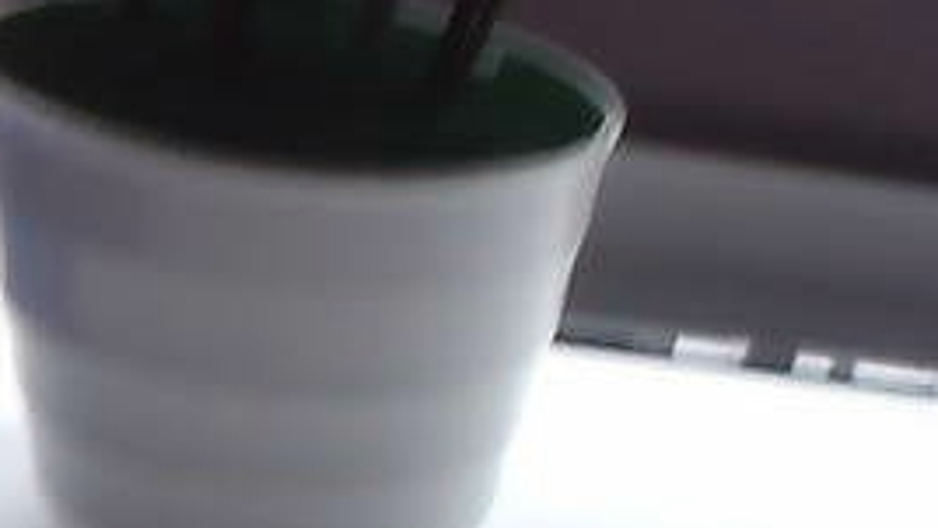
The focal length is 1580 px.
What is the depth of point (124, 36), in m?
0.408
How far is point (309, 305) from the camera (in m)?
0.342
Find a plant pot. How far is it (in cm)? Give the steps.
Position in the image: (274, 351)
Edge pixels: (2, 283), (540, 351)
Span in the image = sqrt((540 - 2)**2 + (351 - 283)**2) = 542 px
True span ~ 12.6 cm
Distance from the camera = focal length * true span / span in the image = 1580 * 12.6 / 542 = 36.7 cm
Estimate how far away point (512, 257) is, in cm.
36.4
